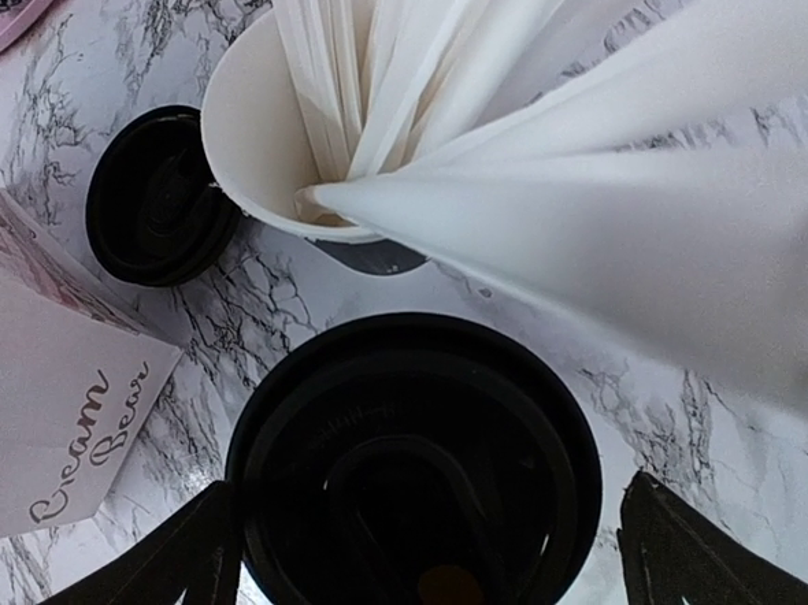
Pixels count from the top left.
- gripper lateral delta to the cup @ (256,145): Left 0.055 m
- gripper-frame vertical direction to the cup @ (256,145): Up
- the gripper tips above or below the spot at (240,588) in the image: Above
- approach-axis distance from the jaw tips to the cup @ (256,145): 0.084 m
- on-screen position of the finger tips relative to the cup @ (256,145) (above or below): Below
